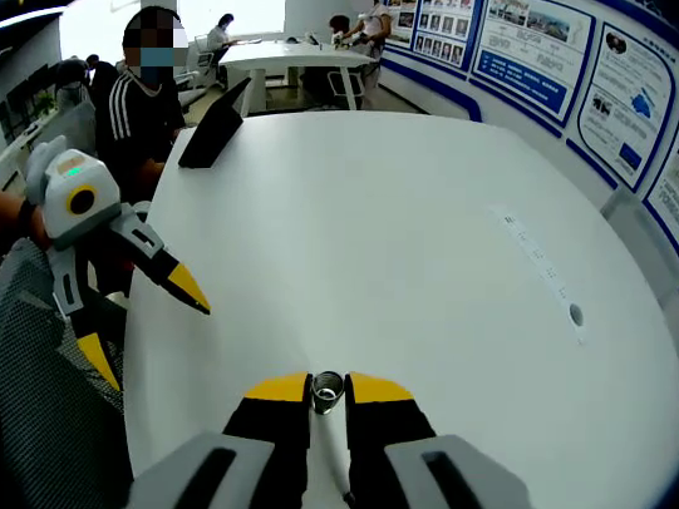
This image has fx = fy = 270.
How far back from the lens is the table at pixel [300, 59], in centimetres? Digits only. 150.6
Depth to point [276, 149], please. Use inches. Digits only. 18.4
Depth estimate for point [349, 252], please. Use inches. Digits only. 12.5
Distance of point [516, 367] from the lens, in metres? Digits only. 0.233
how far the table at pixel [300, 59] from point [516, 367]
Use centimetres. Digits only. 203.9
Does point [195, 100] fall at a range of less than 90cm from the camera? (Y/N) N.
